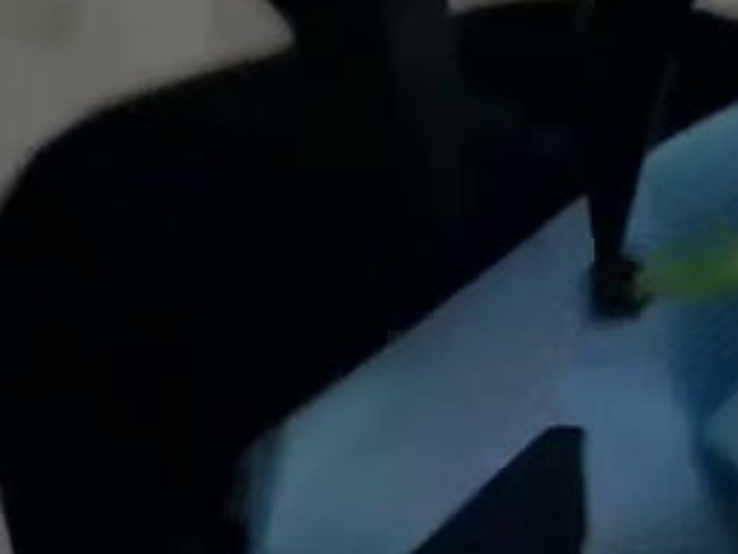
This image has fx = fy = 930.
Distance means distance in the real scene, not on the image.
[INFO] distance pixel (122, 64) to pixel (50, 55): 2.2 cm
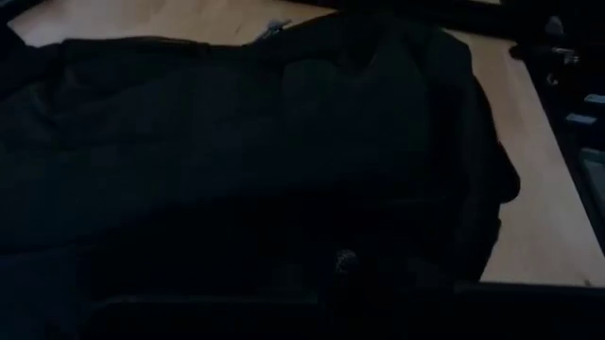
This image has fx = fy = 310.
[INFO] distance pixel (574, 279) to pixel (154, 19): 58.9 cm
